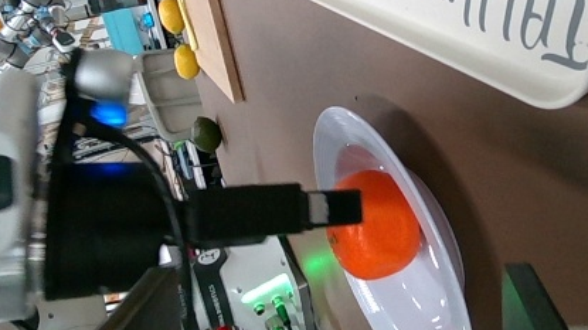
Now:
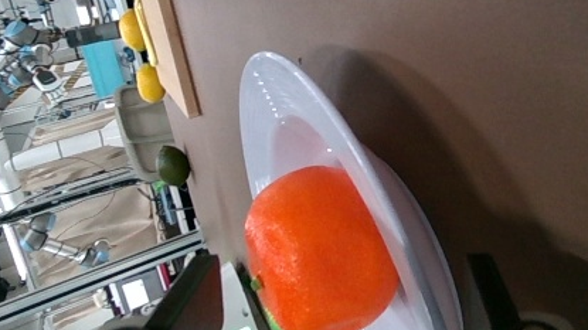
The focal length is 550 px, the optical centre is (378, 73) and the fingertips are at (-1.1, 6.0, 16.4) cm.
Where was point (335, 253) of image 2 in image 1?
[383, 224]
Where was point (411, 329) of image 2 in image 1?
[431, 273]
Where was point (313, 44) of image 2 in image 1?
[367, 92]
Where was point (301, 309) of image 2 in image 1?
[361, 255]
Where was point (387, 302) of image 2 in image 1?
[413, 257]
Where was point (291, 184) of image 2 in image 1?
[356, 182]
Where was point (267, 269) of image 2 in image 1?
[341, 229]
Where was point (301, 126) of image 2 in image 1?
[362, 149]
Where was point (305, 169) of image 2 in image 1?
[364, 172]
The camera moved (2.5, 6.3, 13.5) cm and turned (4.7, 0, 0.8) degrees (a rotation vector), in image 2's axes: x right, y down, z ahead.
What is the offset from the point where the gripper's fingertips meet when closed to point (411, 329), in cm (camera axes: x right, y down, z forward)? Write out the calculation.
Same point in image 1: (431, 273)
Lens distortion: small
Without the rotation = (431, 273) rotated by (-4.7, 0, -0.8) degrees = (436, 325)
Disparity in x = 436 - 411 = 25 px
Pixels from centre = 436 - 378 = 58 px
Depth = (focal length · move right - pixels from centre · move ahead) / disparity = (550 · 2.5 - 58 · 13.5) / 25 = (1375 - 783) / 25 = 592 / 25 = 23.7 cm
Right of the camera = (x - centre x) · depth / focal length = (411 - 378) · 23.7 / 550 = 1.4 cm
Down from the camera = (y - centre y) · depth / focal length = (329 - 73) · 23.7 / 550 = 11.0 cm
Offset = (right, down, depth) - fingertips = (1.4, 11.0, 23.7) - (-1.1, 6.0, 16.4) = (2.5, 5.0, 7.3) cm
If I closed now, would that point be between the fingertips? no
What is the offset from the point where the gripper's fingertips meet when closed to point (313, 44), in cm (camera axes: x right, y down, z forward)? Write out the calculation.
Same point in image 1: (367, 92)
Lens distortion: small
Without the rotation = (367, 92) rotated by (-4.7, 0, -0.8) degrees = (368, 138)
Disparity in y = 138 - 44 = 94 px
Pixels from centre = 138 - 73 = 65 px
Depth = (focal length · move down - pixels from centre · move ahead) / disparity = (550 · 6.3 - 65 · 13.5) / 94 = (3465 - 877.5) / 94 = 2587.5 / 94 = 27.5 cm
Right of the camera = (x - centre x) · depth / focal length = (313 - 378) · 27.5 / 550 = -3.2 cm
Down from the camera = (y - centre y) · depth / focal length = (44 - 73) · 27.5 / 550 = -1.4 cm
Offset = (right, down, depth) - fingertips = (-3.2, -1.4, 27.5) - (-1.1, 6.0, 16.4) = (-2.1, -7.4, 11.1) cm
If I closed now, would that point be between the fingertips? no
